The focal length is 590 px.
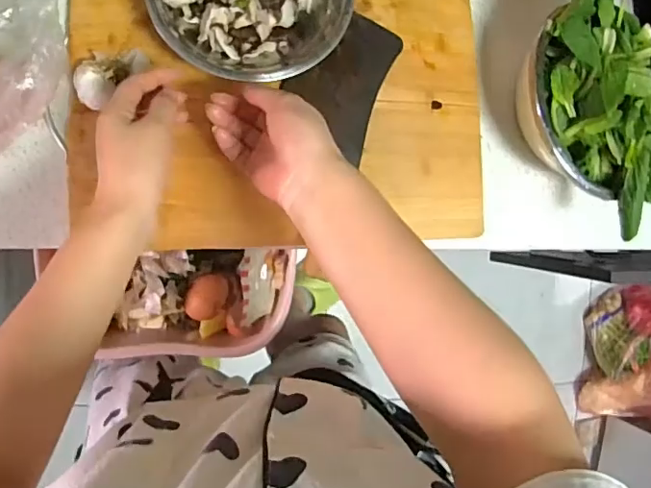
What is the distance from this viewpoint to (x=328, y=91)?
1.824 ft

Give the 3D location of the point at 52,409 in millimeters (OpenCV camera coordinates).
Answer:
(-167, 104, 327)

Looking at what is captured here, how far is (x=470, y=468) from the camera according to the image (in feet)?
1.026

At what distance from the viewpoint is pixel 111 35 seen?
0.498 m

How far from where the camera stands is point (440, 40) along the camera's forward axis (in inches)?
22.78

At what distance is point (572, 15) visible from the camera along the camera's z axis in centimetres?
51.4

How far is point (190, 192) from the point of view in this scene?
52.3 centimetres

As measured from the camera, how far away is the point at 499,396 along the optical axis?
315mm

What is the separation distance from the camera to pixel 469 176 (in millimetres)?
599

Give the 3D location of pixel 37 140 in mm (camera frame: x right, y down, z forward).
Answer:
(-264, -98, 495)

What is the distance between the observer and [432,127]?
58.4cm
